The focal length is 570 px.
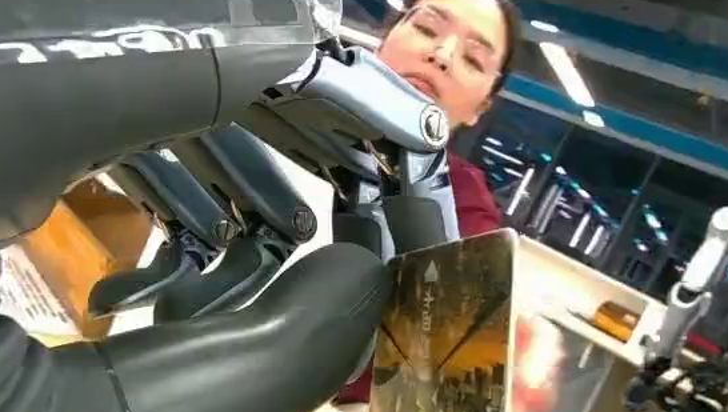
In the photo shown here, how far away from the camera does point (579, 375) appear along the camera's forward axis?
238.1cm

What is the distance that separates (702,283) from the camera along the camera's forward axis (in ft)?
5.366

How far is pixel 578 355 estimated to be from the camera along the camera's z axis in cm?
240.2

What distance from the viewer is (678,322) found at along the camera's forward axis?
1.649 meters

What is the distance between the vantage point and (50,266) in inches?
20.57
